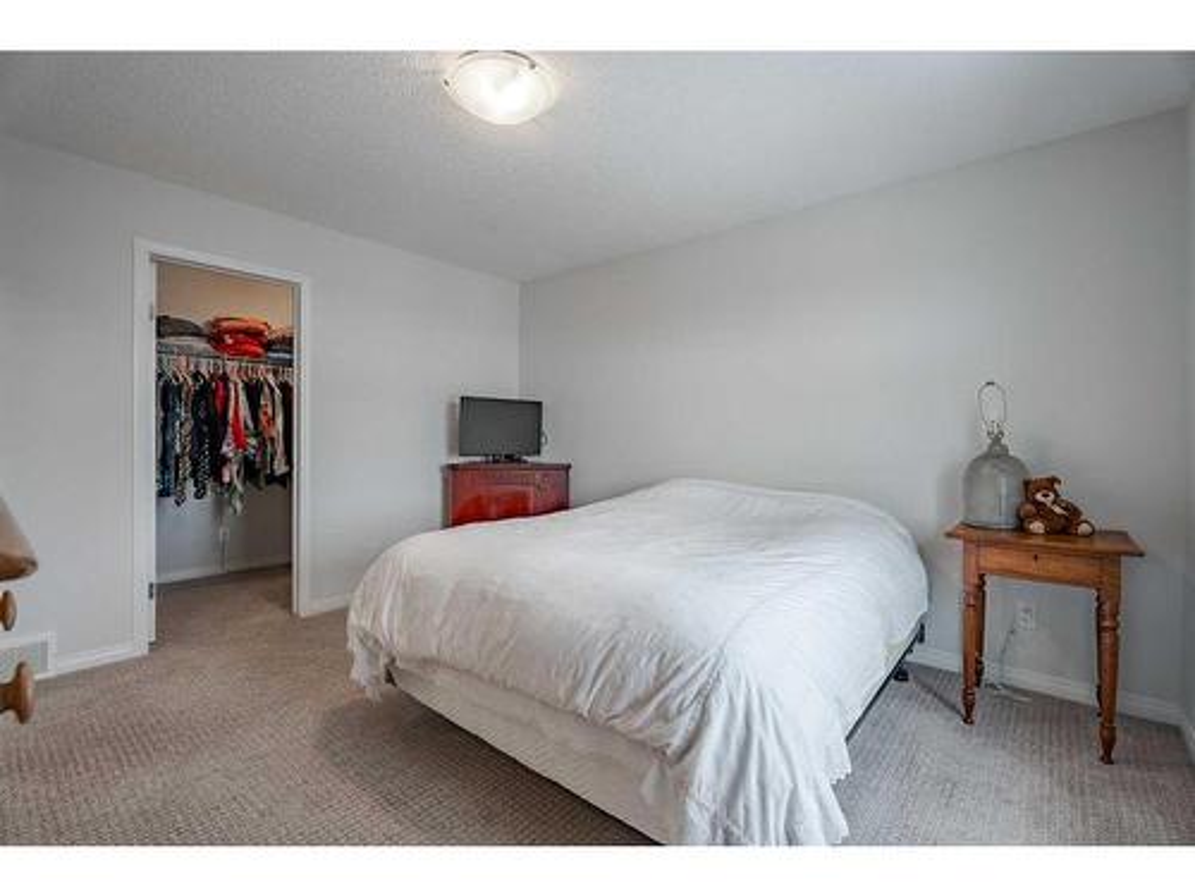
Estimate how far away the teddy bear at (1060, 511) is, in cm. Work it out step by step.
Edges: (1020, 526), (1095, 526)
True span ≈ 27.1 cm
Apparent span = 1095 - 1020 = 75 px
Focal length ≈ 560 px
Distance from the camera = focal length × true span / apparent span = 560 × 27.1 / 75 = 202.3 cm
